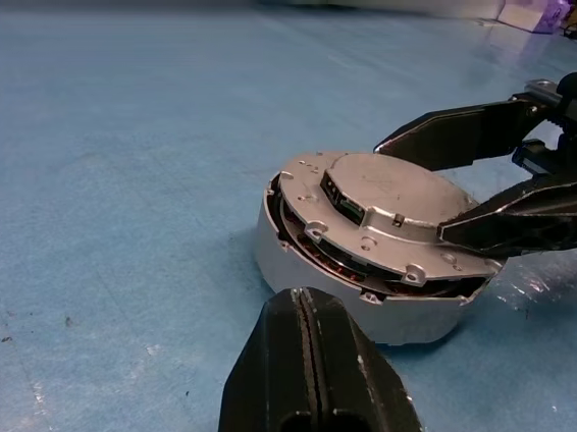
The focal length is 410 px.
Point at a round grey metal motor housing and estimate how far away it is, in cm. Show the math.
Pixel: (350, 219)
Edges: (267, 188), (477, 294)
Span in the image = sqrt((477 - 267)^2 + (294 - 188)^2) = 235 px
True span: about 8.7 cm
Distance from the camera = focal length * true span / span in the image = 410 * 8.7 / 235 = 15.2 cm
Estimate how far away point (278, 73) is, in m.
0.364
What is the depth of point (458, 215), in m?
0.136
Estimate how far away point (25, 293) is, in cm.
14.0
